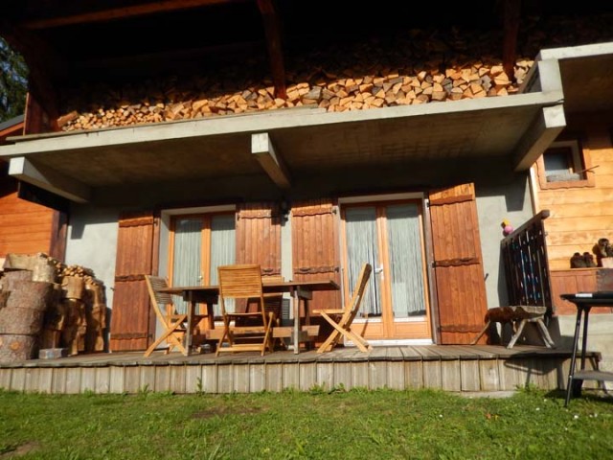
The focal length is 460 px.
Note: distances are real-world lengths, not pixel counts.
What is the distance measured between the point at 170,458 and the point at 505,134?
461cm

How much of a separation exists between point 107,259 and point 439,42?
5.27 meters

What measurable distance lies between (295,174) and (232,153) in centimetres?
96

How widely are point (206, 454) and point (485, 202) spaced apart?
178 inches

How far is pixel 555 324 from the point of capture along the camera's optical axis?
427 cm

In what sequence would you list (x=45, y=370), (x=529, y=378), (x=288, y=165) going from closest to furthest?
(x=529, y=378)
(x=45, y=370)
(x=288, y=165)

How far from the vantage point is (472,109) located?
4.57 metres

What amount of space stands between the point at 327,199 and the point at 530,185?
2.45 m

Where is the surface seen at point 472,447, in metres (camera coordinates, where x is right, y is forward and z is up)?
(0.84, 2.34, -1.10)

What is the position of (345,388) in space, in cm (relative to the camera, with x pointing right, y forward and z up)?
(31, 371, -127)

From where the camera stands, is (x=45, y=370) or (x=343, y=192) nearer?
(x=45, y=370)

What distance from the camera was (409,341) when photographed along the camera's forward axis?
5668 mm

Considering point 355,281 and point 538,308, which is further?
point 355,281

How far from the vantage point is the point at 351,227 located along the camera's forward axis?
20.1ft

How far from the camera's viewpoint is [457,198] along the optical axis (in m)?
5.50

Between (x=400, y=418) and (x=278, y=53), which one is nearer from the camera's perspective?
(x=400, y=418)

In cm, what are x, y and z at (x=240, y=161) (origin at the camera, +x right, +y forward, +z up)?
(-82, 575, 85)

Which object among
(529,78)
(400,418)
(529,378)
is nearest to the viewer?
(400,418)

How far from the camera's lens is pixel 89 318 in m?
5.90

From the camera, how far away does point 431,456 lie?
223 centimetres

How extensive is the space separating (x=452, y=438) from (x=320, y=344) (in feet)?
10.1

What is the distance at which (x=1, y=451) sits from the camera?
2.51m

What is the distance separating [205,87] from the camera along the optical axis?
640cm
